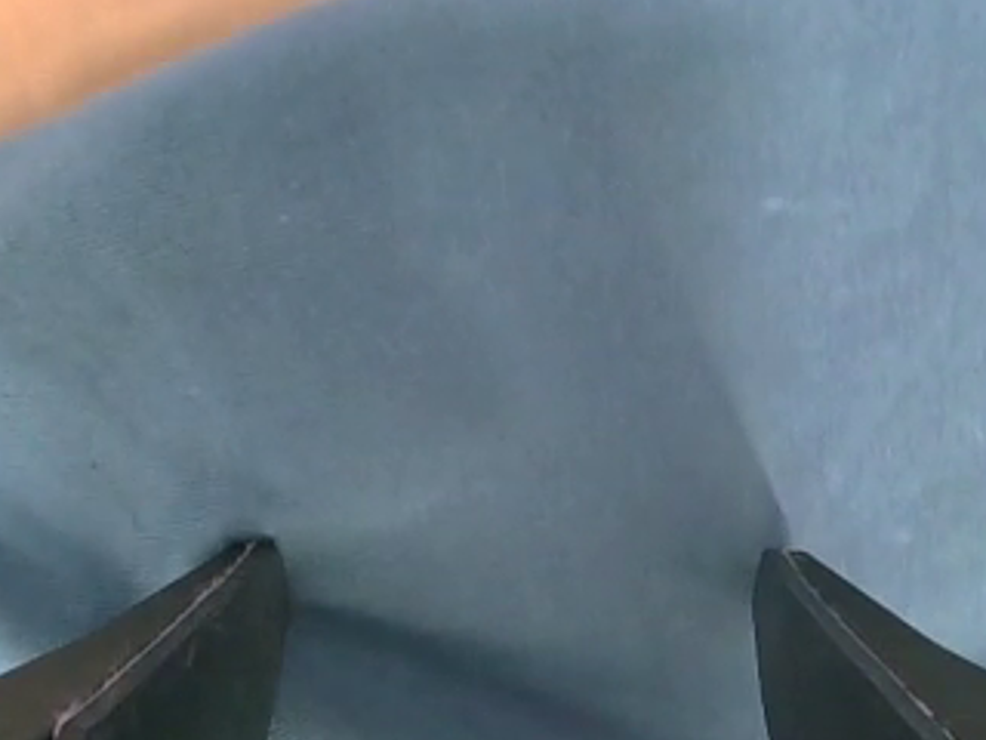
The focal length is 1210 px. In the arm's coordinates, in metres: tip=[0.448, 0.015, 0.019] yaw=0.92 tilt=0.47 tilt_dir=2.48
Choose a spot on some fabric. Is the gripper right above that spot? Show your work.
Fabric: at (981, 208)
Spot straight below the gripper: (509, 559)
Offset right in the image ≈ 0.054 m
Offset up in the image ≈ 0.045 m
Image right, in the arm's axes = (cos(yaw), sin(yaw)) = (cos(0.92), sin(0.92)) = (0.606, 0.796)
Image up, in the arm's axes = (-sin(yaw), cos(yaw)) = (-0.796, 0.606)
Move = offset right * image right + offset up * image up = 0.054 * (0.606, 0.796) + 0.045 * (-0.796, 0.606) = (-0.003, 0.070) m
New position = tip + move = (0.448, 0.015) + (-0.003, 0.070) = (0.445, 0.085) m
Distance to move = sqrt((-0.003)^2 + 0.070^2) = 0.070 m
Lined up (within 0.02 m)? 0.070 >= 0.02, so no
